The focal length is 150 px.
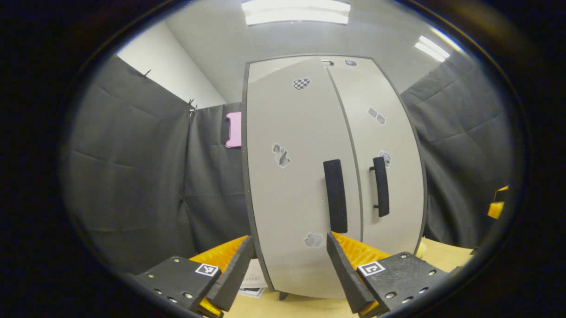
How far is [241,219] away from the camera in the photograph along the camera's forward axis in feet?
3.10

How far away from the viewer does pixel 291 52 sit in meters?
1.76

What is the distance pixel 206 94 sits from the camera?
1.92 meters

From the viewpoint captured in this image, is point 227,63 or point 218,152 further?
point 227,63

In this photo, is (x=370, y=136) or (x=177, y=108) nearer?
(x=370, y=136)

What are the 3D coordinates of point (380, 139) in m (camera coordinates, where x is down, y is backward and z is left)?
(-0.059, -0.322, -0.251)

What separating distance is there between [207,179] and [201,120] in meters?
0.57

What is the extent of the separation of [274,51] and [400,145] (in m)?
2.37

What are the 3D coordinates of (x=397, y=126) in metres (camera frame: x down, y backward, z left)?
(-0.111, -0.333, -0.339)

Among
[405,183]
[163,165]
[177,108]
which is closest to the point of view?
[405,183]

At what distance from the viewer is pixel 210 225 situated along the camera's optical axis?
0.88m

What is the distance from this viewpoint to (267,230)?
360 mm

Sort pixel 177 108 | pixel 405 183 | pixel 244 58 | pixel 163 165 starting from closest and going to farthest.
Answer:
pixel 405 183
pixel 163 165
pixel 177 108
pixel 244 58

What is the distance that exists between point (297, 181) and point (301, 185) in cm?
1.4

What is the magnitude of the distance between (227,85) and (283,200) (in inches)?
111.87

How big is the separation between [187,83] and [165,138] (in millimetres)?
1217

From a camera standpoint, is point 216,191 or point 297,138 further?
point 216,191

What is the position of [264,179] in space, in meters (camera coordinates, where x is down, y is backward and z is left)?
(0.060, -0.385, 0.050)

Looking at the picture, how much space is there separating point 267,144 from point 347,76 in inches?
13.25

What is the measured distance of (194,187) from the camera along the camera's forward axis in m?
0.93

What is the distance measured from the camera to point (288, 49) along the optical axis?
1.70 m

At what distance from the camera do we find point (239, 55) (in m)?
1.70

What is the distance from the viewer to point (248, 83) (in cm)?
48.5
